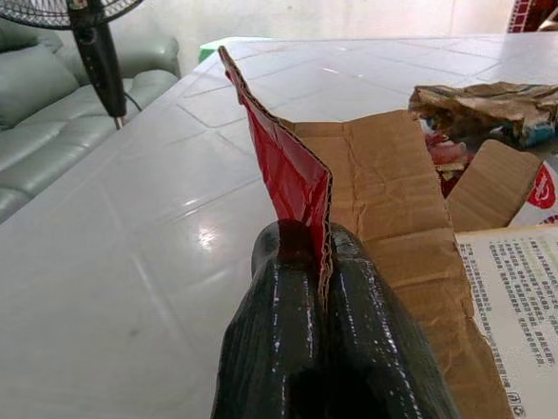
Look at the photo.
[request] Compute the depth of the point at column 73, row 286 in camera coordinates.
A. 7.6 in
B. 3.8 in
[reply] A.
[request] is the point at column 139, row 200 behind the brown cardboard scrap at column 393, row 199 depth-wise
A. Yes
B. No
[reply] A.
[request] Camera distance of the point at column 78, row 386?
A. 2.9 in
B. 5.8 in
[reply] B.
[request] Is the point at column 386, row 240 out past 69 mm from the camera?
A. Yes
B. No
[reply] A.
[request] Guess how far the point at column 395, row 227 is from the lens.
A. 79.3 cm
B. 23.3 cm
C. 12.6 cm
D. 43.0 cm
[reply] C.
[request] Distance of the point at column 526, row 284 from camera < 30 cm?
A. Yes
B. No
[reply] A.
